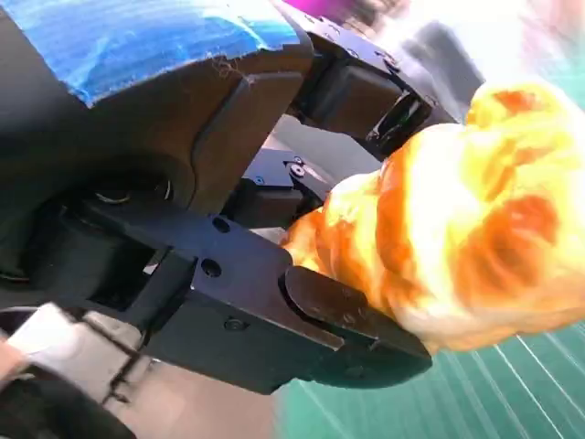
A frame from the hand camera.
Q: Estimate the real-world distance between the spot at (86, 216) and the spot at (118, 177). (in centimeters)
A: 0.9 cm
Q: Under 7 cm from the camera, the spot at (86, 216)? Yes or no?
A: yes
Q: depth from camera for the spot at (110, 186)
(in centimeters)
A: 6.1 cm
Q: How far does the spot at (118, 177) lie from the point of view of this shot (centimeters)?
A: 6.2 cm
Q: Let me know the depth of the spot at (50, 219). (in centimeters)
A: 5.6 cm
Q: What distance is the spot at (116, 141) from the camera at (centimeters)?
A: 5.7 cm
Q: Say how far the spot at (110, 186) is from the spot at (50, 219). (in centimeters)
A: 1.0 cm
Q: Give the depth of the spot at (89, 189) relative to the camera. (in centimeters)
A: 5.9 cm
